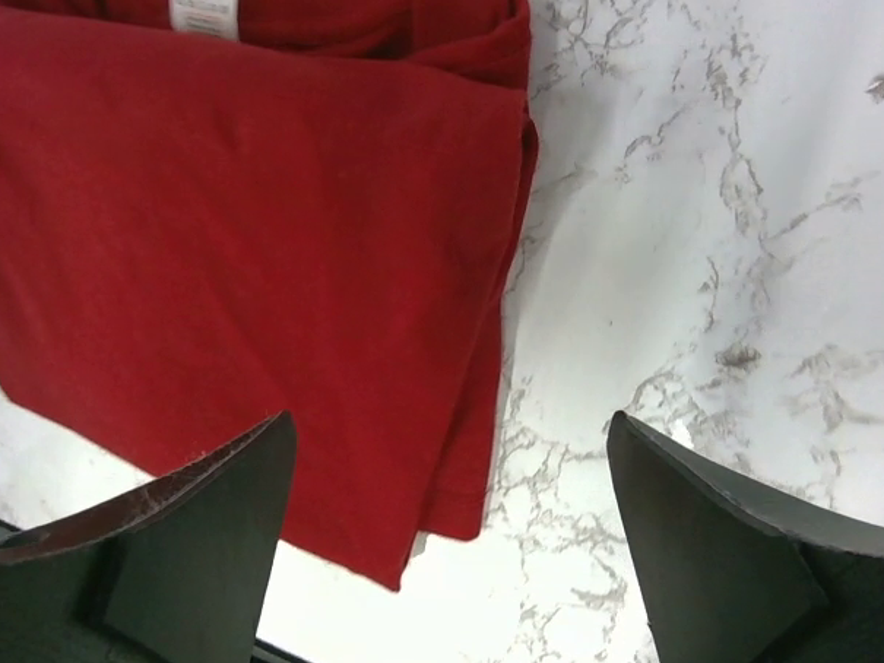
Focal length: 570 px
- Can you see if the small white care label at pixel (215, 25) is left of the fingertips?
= yes
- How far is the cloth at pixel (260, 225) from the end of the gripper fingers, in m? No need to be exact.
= 0.10
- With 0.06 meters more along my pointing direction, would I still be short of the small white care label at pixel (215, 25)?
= yes
